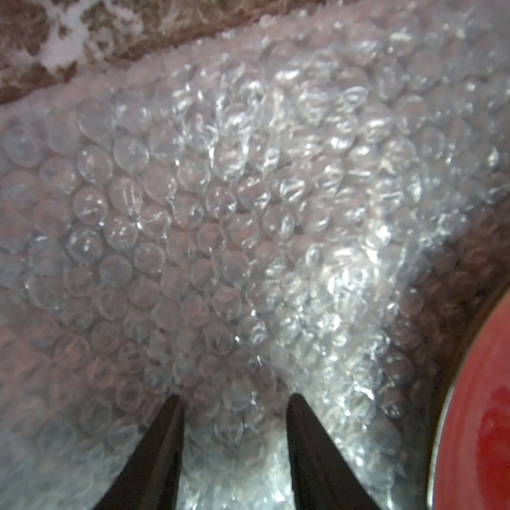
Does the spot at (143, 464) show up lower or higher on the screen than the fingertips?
lower
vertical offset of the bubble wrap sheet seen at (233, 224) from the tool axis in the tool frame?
51mm up
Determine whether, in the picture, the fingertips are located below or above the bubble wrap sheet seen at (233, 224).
below
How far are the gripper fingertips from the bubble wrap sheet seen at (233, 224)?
58mm
